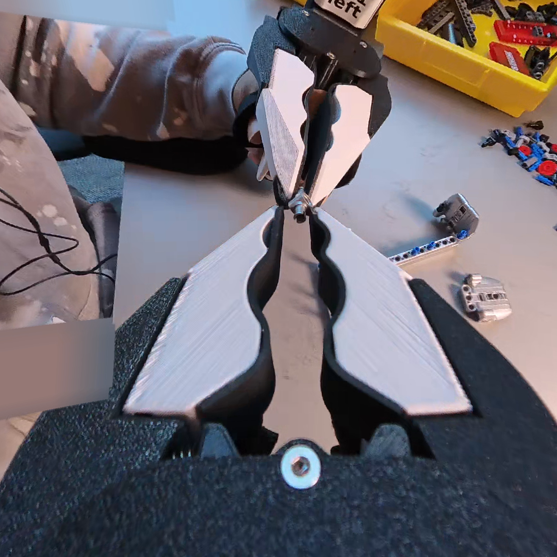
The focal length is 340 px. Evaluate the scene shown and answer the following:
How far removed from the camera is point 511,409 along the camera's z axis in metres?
0.064

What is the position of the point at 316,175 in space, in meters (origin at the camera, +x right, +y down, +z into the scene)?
(0.018, -0.049, 0.152)

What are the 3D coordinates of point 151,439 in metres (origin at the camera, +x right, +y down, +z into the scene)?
(-0.021, 0.027, 0.063)

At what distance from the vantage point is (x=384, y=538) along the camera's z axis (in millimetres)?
47

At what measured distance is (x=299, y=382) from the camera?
0.268 metres

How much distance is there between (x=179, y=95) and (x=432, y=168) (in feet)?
0.847

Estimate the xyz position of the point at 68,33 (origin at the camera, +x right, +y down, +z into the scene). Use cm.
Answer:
(-18.1, -21.5, 29.0)

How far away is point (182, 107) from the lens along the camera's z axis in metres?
0.297

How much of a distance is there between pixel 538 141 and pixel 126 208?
1.444 feet

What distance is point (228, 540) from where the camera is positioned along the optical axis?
0.048 m

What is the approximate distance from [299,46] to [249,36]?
307 mm

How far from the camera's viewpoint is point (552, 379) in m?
0.262

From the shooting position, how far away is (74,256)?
283 millimetres

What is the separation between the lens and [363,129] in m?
0.179

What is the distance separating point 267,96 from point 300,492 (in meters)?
0.166

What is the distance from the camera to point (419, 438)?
62mm
